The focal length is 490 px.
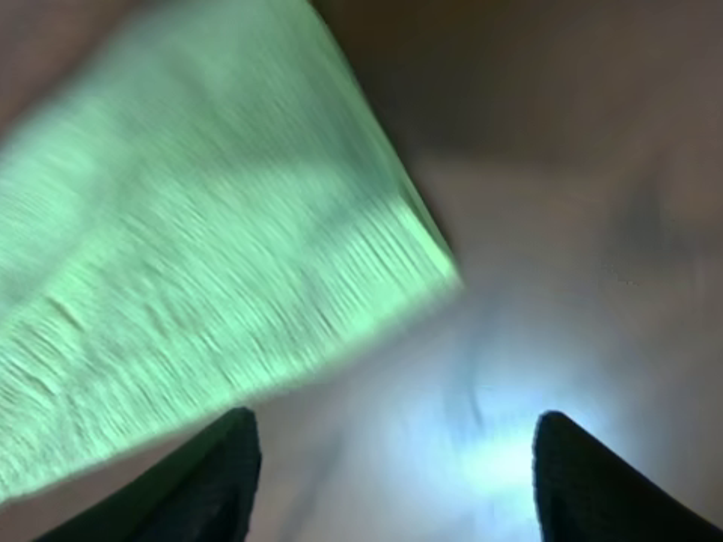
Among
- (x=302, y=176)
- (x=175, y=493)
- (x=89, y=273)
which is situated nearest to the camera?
(x=175, y=493)

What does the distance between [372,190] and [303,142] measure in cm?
3.1

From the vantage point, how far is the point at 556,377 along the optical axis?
0.594ft

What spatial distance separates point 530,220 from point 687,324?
6.8 centimetres

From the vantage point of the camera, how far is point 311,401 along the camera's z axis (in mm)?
202

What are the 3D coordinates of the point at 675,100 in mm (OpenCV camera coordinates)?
(106, -57, 156)

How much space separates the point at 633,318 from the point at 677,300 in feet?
0.053

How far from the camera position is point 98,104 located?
19.6 cm

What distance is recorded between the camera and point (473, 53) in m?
0.166

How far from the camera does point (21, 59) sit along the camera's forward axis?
19.9cm

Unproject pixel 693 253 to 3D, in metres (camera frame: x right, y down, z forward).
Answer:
(0.117, -0.006, 0.164)

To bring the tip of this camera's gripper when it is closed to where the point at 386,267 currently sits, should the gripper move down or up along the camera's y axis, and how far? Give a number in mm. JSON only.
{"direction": "up", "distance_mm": 36}

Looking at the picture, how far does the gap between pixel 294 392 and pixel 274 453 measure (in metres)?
0.030

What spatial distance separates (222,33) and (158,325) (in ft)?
0.387

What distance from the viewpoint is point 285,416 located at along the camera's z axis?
0.206 meters

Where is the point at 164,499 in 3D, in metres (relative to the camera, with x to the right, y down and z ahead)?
(-0.025, 0.029, 0.064)

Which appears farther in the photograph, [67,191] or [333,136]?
[67,191]

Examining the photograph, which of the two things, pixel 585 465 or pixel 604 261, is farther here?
pixel 604 261

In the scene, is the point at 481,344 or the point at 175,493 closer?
the point at 175,493

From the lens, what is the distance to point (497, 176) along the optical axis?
0.172 m

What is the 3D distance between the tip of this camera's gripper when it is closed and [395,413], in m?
0.104

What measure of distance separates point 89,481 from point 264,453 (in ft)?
0.287

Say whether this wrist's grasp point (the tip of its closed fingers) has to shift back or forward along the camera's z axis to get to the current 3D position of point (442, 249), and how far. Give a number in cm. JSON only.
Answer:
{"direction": "forward", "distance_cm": 8.6}

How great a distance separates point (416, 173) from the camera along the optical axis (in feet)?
0.581

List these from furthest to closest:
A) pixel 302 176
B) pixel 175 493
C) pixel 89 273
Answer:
1. pixel 89 273
2. pixel 302 176
3. pixel 175 493

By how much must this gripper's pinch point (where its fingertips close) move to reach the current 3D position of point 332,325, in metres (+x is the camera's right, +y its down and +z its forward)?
(-0.017, -0.013, 0.100)

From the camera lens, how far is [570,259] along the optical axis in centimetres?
17.2
